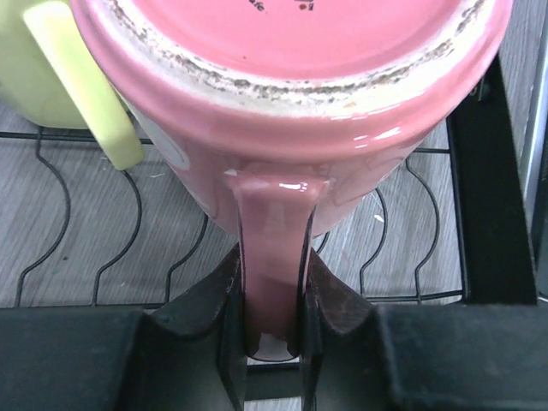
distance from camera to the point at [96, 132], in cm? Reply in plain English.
The camera sees the point at [96, 132] at a depth of 14.4 centimeters.

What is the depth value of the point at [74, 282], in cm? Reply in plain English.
From where the picture was taken, the point at [74, 282] is about 20.5 centimeters away.

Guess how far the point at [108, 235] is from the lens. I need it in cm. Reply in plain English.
The distance between the lens and the point at [108, 235] is 21.1 centimeters.

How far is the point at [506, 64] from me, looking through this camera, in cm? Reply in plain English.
The point at [506, 64] has a depth from the camera of 29.1 centimeters.

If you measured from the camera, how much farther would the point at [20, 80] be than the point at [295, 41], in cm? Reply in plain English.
The offset in depth of the point at [20, 80] relative to the point at [295, 41] is 9.1 centimeters.

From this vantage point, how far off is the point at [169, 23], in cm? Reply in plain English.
From the viewpoint of this photo, the point at [169, 23] is 6.1 centimeters away.

